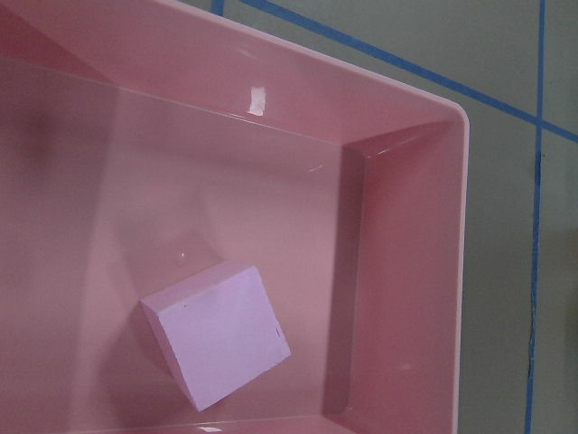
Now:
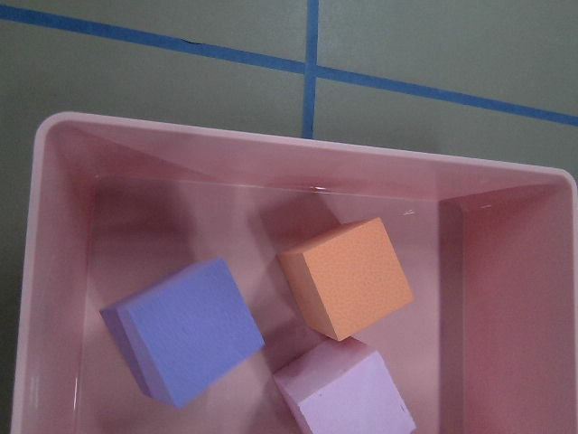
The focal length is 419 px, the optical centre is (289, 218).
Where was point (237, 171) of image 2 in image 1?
[119, 56]
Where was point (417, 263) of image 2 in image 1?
[315, 204]
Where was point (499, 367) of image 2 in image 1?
[386, 312]
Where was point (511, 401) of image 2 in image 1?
[394, 345]
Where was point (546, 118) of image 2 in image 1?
[452, 89]
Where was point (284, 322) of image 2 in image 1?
[162, 244]
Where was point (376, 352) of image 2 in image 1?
[253, 267]
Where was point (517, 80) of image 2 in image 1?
[427, 46]
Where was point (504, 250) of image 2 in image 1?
[399, 194]
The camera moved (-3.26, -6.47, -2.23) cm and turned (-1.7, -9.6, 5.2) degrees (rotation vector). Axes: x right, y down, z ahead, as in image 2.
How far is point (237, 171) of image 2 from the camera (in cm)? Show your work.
Match in image 1: (119, 56)
Lens distortion: small
With the camera's turn undone = (119, 56) rotated by (1.7, 9.6, -5.2) degrees = (181, 63)
Parallax in y = 63 - 171 = -108 px
Pixels from centre = 63 - 218 = -155 px
Depth = (focal length * move down - pixels from centre * move ahead) / parallax = (419 * (-6.47) - (-155) * (-2.23)) / (-108) = (-2710.93 - 345.65) / (-108) = -3056.58 / (-108) = 28.3 cm
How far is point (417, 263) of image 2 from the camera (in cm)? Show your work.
Match in image 1: (315, 204)
Lens distortion: small
With the camera's turn undone = (315, 204) rotated by (1.7, 9.6, -5.2) degrees = (385, 185)
Parallax in y = 185 - 263 = -78 px
Pixels from centre = 185 - 218 = -33 px
Depth = (focal length * move down - pixels from centre * move ahead) / parallax = (419 * (-6.47) - (-33) * (-2.23)) / (-78) = (-2710.93 - 73.59) / (-78) = -2784.52 / (-78) = 35.7 cm
